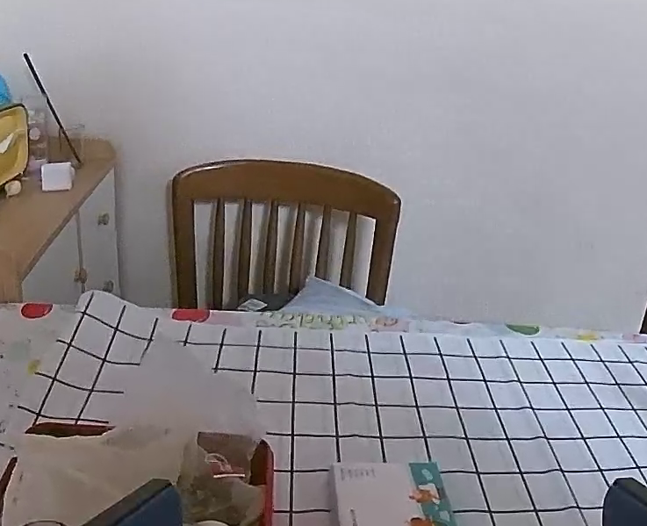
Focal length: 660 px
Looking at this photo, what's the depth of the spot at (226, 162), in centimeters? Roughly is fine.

126 centimeters

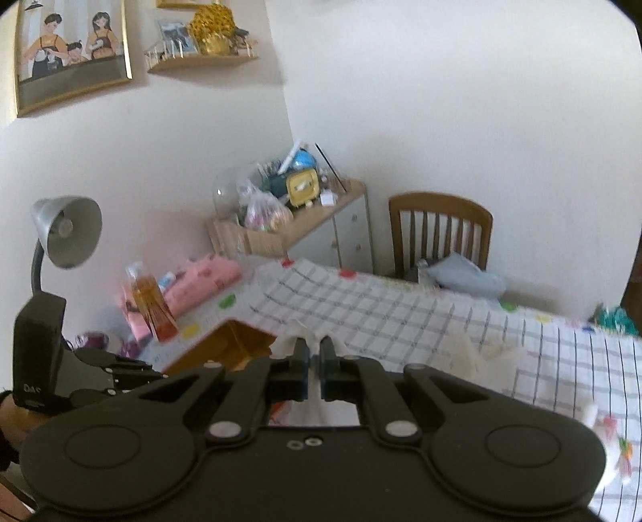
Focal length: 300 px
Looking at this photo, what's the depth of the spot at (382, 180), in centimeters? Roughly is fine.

123 centimeters

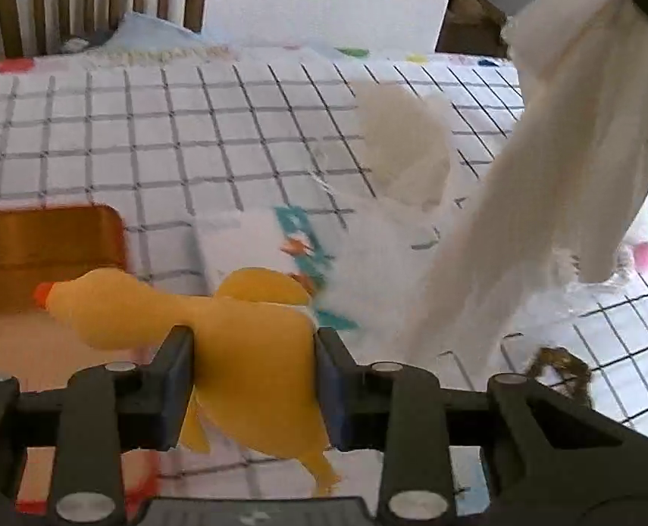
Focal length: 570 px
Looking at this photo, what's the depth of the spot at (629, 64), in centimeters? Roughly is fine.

16 centimeters

